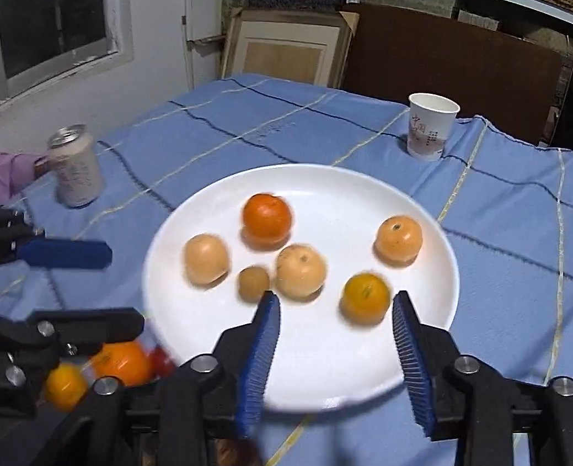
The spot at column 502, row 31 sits 0.920 metres from the camera.
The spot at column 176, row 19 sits 1.269 metres from the camera.
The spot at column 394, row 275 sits 0.286 metres from the camera.
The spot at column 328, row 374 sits 0.220 metres from the camera.
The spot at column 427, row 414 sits 0.061 metres from the camera.
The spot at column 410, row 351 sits 0.084 metres from the camera.
